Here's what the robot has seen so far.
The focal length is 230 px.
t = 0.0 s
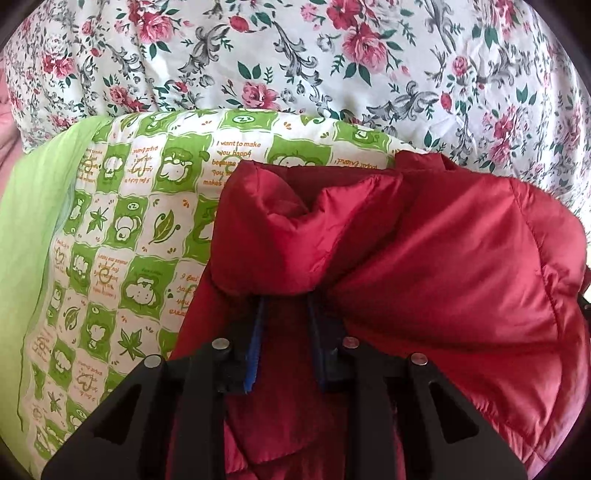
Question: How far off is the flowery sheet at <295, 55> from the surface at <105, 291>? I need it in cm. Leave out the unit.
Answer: 21.5

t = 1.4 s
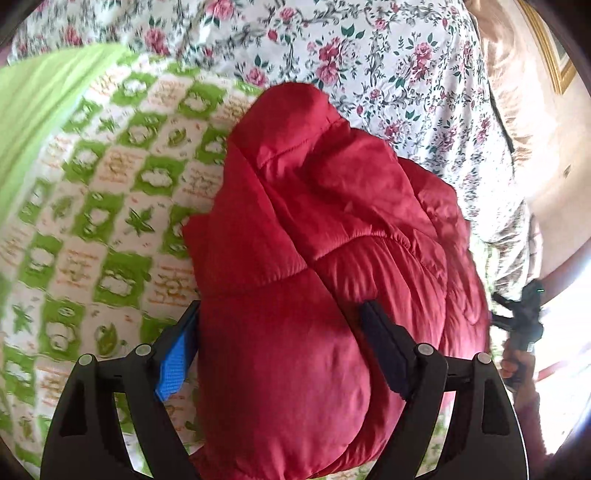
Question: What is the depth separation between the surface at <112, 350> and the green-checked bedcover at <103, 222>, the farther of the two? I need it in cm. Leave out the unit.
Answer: 3.1

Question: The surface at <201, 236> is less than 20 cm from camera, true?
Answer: yes

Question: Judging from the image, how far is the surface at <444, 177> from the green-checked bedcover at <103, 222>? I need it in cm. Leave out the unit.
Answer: 50.0

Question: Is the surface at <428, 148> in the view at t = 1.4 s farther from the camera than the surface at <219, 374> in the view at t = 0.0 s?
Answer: yes

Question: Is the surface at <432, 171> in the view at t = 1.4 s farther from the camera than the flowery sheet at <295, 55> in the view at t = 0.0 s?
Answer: yes

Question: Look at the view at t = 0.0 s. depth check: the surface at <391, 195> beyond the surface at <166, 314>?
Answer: no

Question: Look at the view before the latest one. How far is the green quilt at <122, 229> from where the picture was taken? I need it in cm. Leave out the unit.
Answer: 14.8

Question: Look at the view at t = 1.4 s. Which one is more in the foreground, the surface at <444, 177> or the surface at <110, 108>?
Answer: surface at <110, 108>

